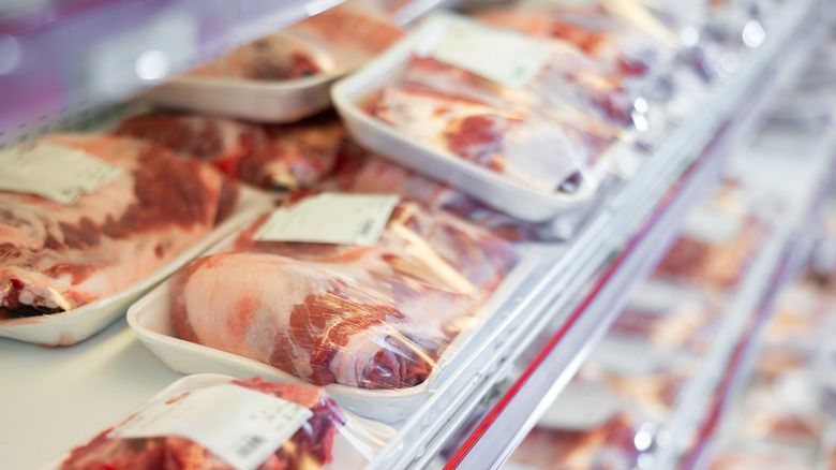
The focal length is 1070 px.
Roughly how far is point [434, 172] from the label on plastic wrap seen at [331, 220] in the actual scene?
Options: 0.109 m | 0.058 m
0.109 m
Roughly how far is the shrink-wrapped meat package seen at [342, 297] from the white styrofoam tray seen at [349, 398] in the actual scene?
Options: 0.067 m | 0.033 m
0.067 m
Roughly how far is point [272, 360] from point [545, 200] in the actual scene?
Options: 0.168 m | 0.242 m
0.242 m
